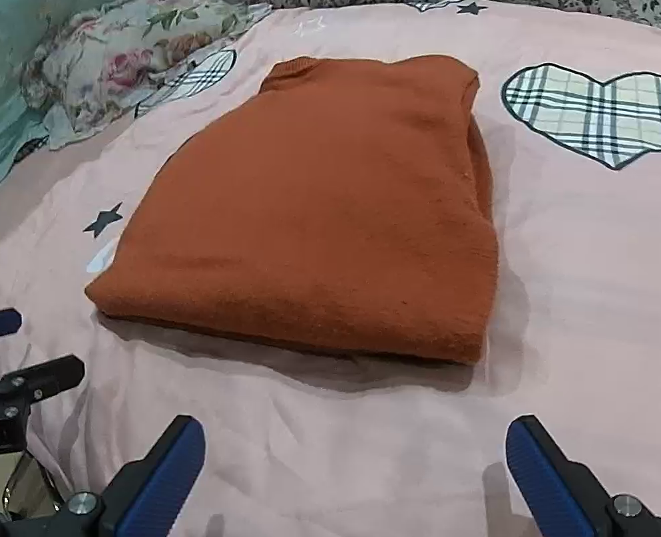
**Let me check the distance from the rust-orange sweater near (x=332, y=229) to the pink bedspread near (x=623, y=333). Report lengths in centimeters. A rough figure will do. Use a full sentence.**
Taking depth into account, the rust-orange sweater near (x=332, y=229) and the pink bedspread near (x=623, y=333) are 15 cm apart.

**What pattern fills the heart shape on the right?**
A plaid check pattern

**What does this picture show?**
A folded piece of clothing lies on a bed, with the gripper's fingers visible along the lower edge of the view.

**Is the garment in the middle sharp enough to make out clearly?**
Yes, it's reasonably clear

